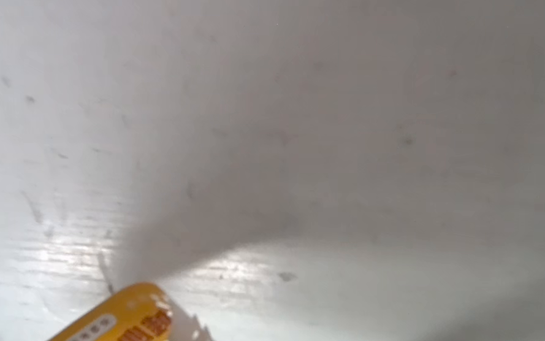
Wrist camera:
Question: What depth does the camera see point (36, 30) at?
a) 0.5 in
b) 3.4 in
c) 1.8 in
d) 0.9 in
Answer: b

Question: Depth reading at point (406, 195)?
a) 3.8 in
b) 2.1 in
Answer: a

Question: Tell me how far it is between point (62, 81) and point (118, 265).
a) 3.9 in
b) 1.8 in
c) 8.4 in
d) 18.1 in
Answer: b

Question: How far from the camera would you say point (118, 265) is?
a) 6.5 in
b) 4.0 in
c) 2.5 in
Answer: b

